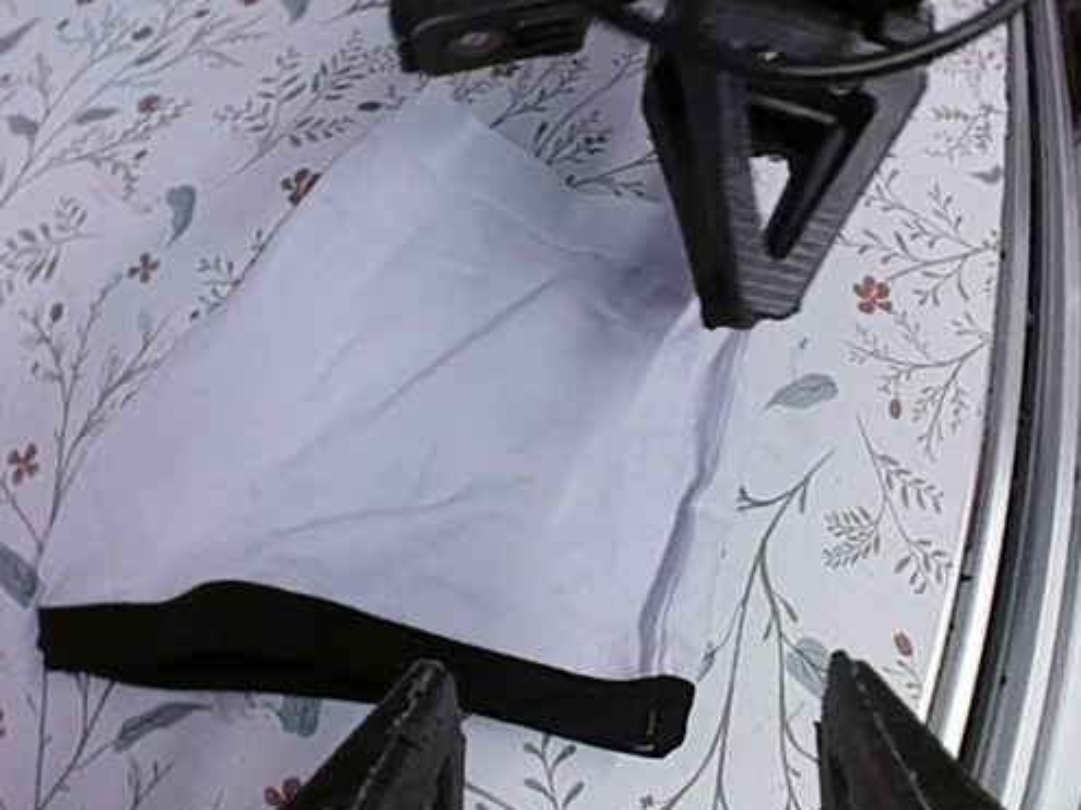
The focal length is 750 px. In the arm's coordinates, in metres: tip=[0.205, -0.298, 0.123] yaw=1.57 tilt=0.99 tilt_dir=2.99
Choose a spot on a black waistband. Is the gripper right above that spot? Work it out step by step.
Black waistband: pixel (226, 636)
Spot straight below the gripper: (559, 704)
Offset right in the picture ≈ -0.093 m
Offset up in the picture ≈ 0.009 m
Picture right, in the arm's axes = (cos(yaw), sin(yaw)) = (cos(1.57), sin(1.57)) = (0.001, 1.000)
Picture up, in the arm's axes = (-sin(yaw), cos(yaw)) = (-1.000, 0.001)
Move = offset right · picture right + offset up · picture up = -0.093 · (0.001, 1.000) + 0.009 · (-1.000, 0.001) = (-0.009, -0.093) m
Goal = tip + move = (0.205, -0.298) + (-0.009, -0.093) = (0.196, -0.391) m
Distance to move = √((-0.009)² + (-0.093)²) = 0.093 m
Lined up (within 0.02 m)? 0.093 ≥ 0.02, so no
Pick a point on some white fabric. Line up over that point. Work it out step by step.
White fabric: pixel (444, 424)
Spot straight below the gripper: (559, 704)
Offset right in the picture ≈ -0.038 m
Offset up in the picture ≈ 0.085 m
Picture right, in the arm's axes = (cos(yaw), sin(yaw)) = (cos(1.57), sin(1.57)) = (0.001, 1.000)
Picture up, in the arm's axes = (-sin(yaw), cos(yaw)) = (-1.000, 0.001)
Move = offset right · picture right + offset up · picture up = -0.038 · (0.001, 1.000) + 0.085 · (-1.000, 0.001) = (-0.085, -0.038) m
Goal = tip + move = (0.205, -0.298) + (-0.085, -0.038) = (0.120, -0.336) m
Distance to move = √((-0.085)² + (-0.038)²) = 0.093 m
Lined up to begin with (within 0.02 m)? 0.093 ≥ 0.02, so no
